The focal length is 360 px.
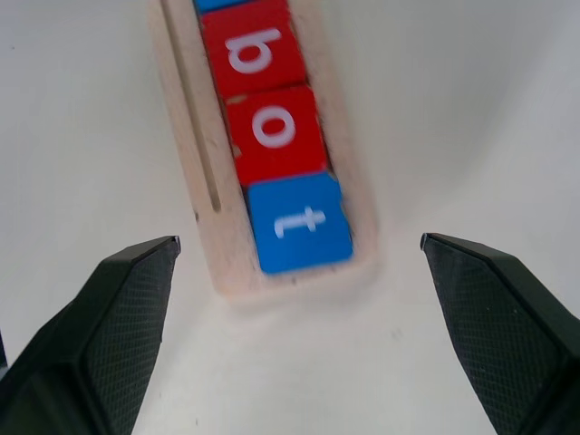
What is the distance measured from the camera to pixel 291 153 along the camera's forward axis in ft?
0.393

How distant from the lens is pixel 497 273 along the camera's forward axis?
0.231ft

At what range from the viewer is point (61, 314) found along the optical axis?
0.064 m

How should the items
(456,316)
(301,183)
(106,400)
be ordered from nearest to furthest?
(106,400) < (456,316) < (301,183)

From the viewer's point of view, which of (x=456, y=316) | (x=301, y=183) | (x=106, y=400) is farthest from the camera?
(x=301, y=183)

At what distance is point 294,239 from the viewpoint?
0.389 ft

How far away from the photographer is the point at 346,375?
0.472 feet

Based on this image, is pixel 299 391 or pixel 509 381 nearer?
pixel 509 381

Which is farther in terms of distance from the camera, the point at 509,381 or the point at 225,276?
the point at 225,276

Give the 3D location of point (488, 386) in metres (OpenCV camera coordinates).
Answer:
(0.042, 0.035, 0.073)

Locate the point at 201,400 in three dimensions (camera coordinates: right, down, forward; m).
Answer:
(-0.034, 0.075, 0.145)

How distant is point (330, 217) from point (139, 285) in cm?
6.5

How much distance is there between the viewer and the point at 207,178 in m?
0.124

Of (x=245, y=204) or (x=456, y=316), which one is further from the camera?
(x=245, y=204)

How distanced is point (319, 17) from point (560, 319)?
0.123 meters

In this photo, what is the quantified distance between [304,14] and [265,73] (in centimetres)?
2.8

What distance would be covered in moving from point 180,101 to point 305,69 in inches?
1.80

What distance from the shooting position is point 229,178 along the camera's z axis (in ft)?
0.405

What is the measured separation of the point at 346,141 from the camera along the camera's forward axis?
132 millimetres

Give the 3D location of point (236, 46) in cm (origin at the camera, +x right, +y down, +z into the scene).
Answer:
(-1.7, -5.9, 12.3)

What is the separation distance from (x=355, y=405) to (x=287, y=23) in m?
0.148

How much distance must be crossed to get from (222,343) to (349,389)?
0.179ft

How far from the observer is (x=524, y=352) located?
0.063 m
